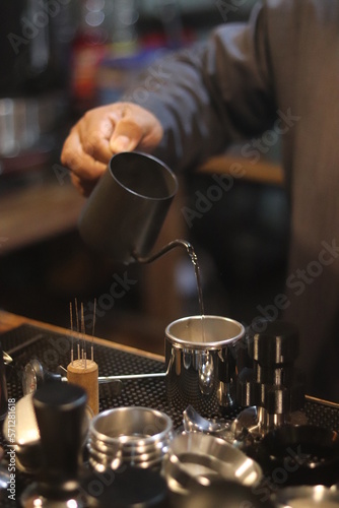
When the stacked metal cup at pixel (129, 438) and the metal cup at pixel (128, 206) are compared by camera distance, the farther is the metal cup.
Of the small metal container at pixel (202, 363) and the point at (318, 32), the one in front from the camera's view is the small metal container at pixel (202, 363).
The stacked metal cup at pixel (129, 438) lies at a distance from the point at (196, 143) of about 0.624 metres.
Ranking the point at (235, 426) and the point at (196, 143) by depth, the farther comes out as the point at (196, 143).
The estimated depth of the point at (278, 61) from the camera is 1.364 metres.
